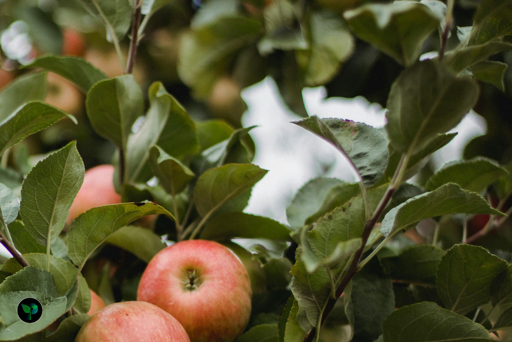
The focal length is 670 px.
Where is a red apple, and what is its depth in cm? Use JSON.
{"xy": [95, 191], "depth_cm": 58.8}
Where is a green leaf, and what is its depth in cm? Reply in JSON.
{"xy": [434, 207], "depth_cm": 39.4}
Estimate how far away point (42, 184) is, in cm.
40.8
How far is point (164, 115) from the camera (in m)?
0.527
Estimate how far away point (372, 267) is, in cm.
47.0
